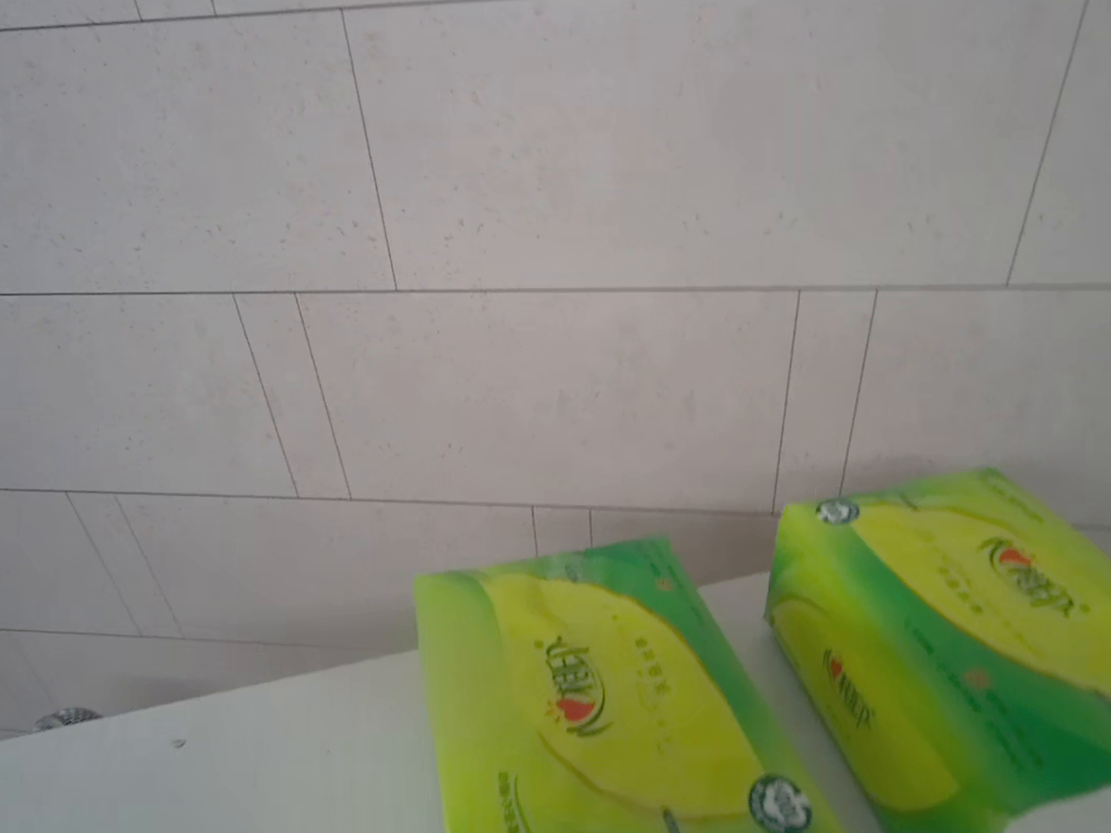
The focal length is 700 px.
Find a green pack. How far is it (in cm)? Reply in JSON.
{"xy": [627, 779], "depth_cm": 18.7}
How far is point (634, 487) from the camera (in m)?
0.434
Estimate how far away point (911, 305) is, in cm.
35.3
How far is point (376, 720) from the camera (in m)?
0.292
